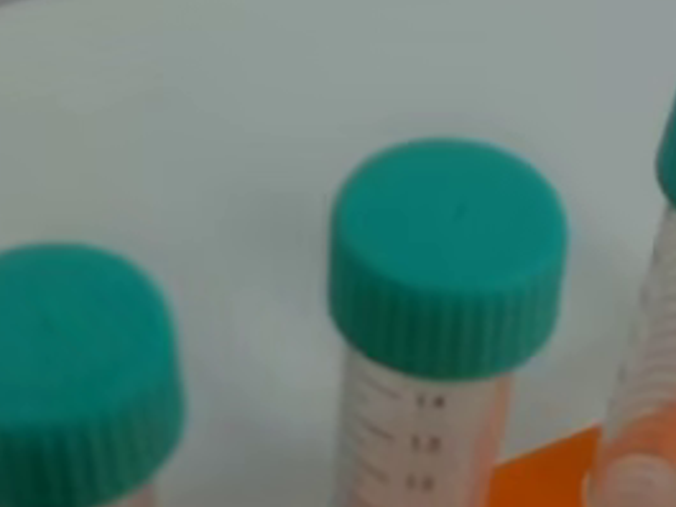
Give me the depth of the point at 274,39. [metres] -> The depth is 0.41 metres.
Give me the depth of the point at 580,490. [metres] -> The depth is 0.19 metres.
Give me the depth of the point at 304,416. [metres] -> The depth is 0.31 metres.
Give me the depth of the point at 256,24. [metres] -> The depth is 0.41 metres.
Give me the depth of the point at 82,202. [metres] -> The depth is 0.36 metres.
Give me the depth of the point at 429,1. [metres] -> The depth is 0.42 metres.
